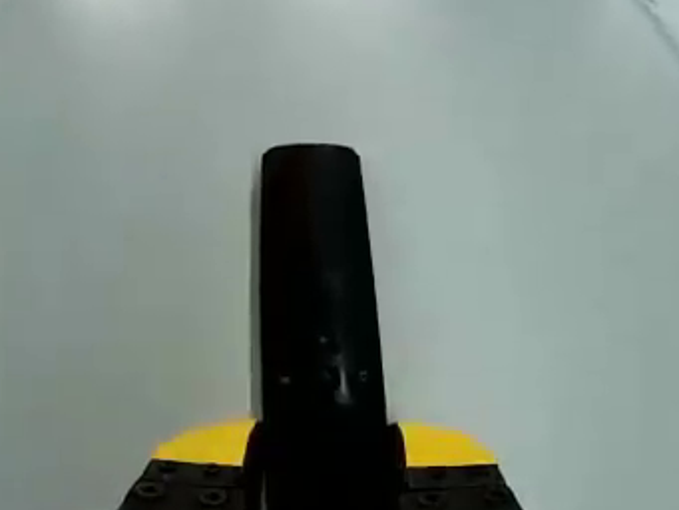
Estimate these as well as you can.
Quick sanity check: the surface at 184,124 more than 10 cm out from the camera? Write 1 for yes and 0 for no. 1
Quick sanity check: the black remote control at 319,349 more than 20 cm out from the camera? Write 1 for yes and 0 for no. 0
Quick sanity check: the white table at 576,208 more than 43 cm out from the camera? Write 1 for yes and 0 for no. 0
